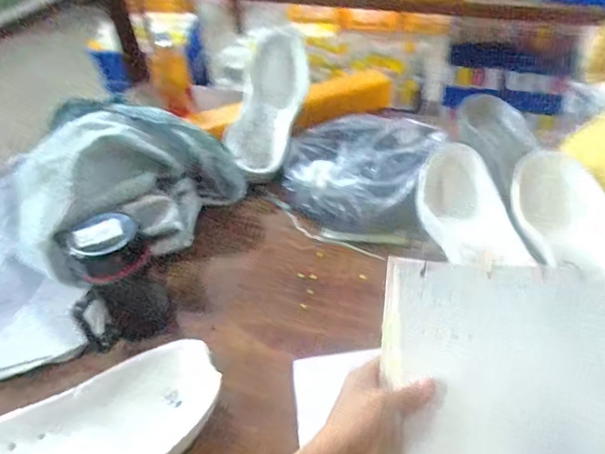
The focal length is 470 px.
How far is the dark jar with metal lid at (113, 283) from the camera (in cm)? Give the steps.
Edges: (106, 212), (106, 350)
Real size ≈ 16.3 cm
Size in the image = 350 − 212 = 138 px
Distance from the camera = focal length × real size ÷ size in the image = 470 × 16.3 ÷ 138 = 55.5 cm
